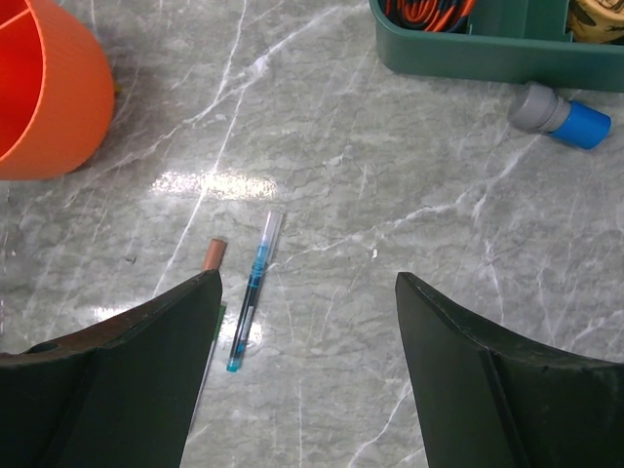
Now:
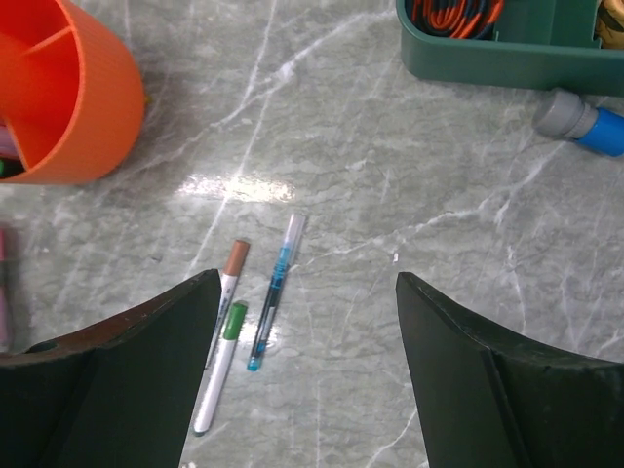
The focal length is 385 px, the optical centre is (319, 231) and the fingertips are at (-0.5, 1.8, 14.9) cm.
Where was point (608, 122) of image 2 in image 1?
[581, 115]
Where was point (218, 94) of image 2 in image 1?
[191, 89]
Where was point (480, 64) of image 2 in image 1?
[454, 58]
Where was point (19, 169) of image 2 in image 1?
out of view
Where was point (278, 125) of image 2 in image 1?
[253, 120]
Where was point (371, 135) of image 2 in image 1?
[348, 129]
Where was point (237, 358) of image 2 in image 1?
[216, 359]
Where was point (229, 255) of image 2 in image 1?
[206, 255]
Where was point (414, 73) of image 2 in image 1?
[390, 67]
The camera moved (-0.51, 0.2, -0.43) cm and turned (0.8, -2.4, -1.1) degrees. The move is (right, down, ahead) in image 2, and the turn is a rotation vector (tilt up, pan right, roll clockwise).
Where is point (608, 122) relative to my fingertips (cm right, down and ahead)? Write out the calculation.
Match in image 1: (581, 115)
Lens distortion: small
With the camera's turn undone = (581, 115) rotated by (-0.8, 2.4, 1.1) degrees = (606, 123)
Disparity in x = 606 - 608 = -2 px, too small to triangulate
Depth by eye ~ 27.2 cm
Right of the camera ~ 20.8 cm
Down from the camera ~ -7.9 cm
Offset = (right, down, depth) - fingertips = (20.8, -7.9, 27.2) - (-0.5, 1.8, 14.9) = (21.3, -9.7, 12.3) cm
Between the fingers? no
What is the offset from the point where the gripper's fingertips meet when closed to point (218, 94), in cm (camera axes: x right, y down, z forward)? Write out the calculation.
Match in image 1: (191, 89)
Lens distortion: small
With the camera's turn undone = (191, 89) rotated by (-0.8, 2.4, 1.1) degrees = (212, 95)
Disparity in x = 212 - 218 = -6 px, too small to triangulate
Depth by eye ~ 34.1 cm
Right of the camera ~ -8.9 cm
Down from the camera ~ -12.3 cm
Offset = (right, down, depth) - fingertips = (-8.9, -12.3, 34.1) - (-0.5, 1.8, 14.9) = (-8.4, -14.1, 19.2) cm
Between the fingers? no
